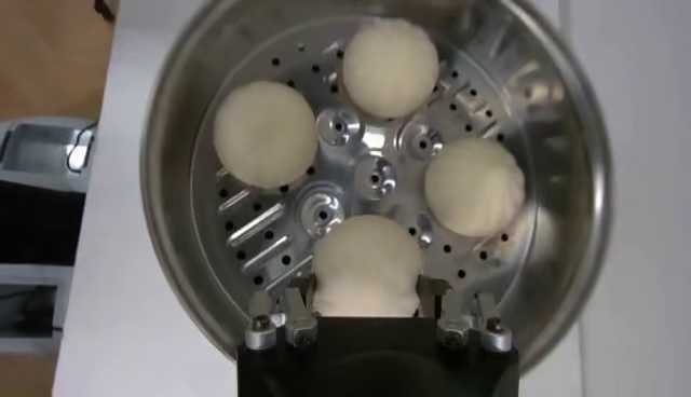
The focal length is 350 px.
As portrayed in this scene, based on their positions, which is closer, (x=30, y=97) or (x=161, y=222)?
(x=161, y=222)

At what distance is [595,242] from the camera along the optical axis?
0.733 ft

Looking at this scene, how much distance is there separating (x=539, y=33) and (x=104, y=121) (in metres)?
0.45

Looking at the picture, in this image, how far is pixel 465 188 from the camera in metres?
0.25

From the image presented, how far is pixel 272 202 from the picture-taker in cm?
27.0

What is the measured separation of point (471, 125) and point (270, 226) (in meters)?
0.18

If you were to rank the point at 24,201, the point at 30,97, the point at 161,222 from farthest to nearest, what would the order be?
the point at 30,97
the point at 24,201
the point at 161,222

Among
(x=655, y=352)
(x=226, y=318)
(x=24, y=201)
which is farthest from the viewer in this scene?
(x=24, y=201)

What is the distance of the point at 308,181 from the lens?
275mm

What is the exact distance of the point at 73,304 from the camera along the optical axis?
0.37 metres

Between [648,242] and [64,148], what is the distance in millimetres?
1206

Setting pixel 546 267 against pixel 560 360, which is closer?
pixel 546 267

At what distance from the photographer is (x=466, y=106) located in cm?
29.7

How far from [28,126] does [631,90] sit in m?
1.27

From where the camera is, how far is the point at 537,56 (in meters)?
0.25

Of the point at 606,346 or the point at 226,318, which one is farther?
the point at 606,346

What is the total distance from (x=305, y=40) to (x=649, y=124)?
1.256 feet

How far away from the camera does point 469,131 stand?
0.981 ft

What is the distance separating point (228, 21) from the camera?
226mm

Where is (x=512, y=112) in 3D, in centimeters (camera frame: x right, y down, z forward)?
(13.3, -7.1, 28.7)

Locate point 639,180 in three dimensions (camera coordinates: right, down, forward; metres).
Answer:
(0.322, -0.021, 0.388)

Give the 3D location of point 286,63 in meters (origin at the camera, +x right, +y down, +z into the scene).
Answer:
(-0.051, -0.111, 0.287)

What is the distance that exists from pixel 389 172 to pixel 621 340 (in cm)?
33.8
